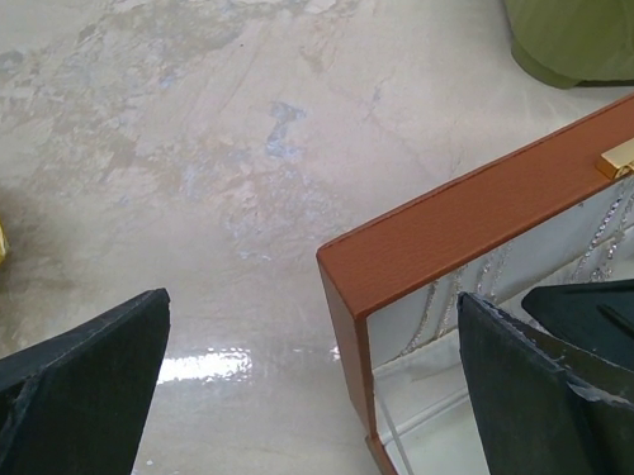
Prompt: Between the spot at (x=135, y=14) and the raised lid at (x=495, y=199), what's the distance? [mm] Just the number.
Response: 433

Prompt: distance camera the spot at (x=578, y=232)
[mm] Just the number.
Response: 229

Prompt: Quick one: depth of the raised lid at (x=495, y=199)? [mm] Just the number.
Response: 165

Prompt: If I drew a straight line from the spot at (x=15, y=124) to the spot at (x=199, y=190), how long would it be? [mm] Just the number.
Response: 173

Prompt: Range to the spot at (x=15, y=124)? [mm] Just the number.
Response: 426

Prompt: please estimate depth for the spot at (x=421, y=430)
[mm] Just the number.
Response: 341

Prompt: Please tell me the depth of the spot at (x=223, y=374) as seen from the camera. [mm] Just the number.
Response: 355

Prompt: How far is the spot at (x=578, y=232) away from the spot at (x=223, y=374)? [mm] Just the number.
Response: 248

